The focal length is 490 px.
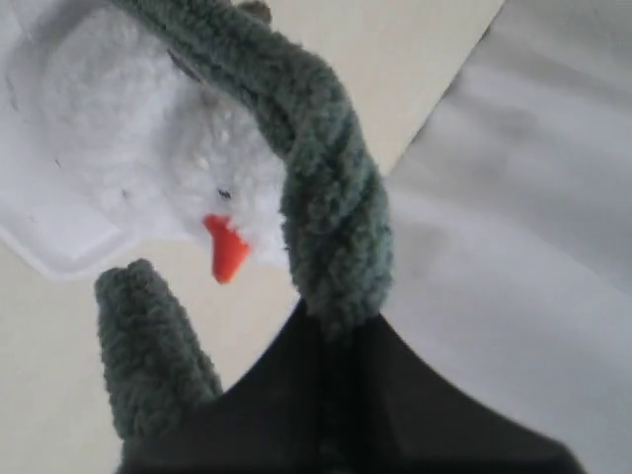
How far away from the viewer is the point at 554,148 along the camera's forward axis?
22.88 inches

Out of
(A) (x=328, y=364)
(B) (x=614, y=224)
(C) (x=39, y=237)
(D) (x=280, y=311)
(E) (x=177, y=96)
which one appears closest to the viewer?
(A) (x=328, y=364)

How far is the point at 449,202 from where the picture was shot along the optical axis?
613 millimetres

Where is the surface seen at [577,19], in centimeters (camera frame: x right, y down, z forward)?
(33.5, -25.3, 62.8)

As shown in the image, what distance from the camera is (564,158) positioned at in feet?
1.88

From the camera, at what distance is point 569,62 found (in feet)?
2.00

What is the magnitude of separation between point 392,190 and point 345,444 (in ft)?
1.87

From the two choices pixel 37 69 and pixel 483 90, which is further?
pixel 483 90

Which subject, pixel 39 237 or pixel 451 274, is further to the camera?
pixel 451 274

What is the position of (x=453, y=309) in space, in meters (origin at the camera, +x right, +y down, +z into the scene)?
(0.162, 0.107, 0.568)

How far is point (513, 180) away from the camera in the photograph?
58.9 cm

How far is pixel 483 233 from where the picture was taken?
22.95 inches

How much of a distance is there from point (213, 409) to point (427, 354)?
1.755 feet

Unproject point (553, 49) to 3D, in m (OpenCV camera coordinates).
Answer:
(0.304, -0.213, 0.626)

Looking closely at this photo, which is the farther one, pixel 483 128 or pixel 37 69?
pixel 483 128

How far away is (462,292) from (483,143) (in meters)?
0.19

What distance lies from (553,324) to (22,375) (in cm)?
52.1

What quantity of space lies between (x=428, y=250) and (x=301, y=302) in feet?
1.69

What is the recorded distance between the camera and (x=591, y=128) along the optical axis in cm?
57.1

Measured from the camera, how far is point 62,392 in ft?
1.57

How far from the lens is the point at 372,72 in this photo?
535 mm

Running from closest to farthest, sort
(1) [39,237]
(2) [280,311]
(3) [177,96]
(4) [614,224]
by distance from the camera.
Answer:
(3) [177,96] → (1) [39,237] → (4) [614,224] → (2) [280,311]

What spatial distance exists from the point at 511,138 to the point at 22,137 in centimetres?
52.2
